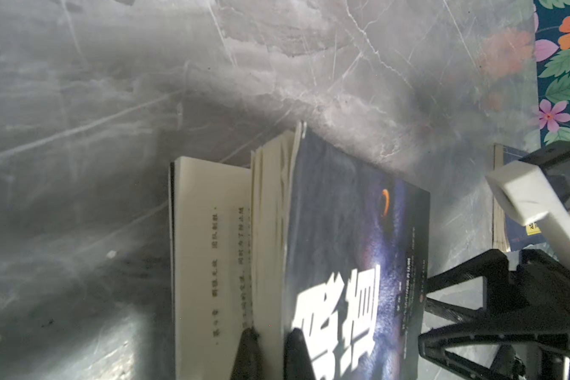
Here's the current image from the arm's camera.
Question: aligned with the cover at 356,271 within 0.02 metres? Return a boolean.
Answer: False

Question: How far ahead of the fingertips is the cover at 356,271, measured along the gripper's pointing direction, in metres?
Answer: 0.045 metres

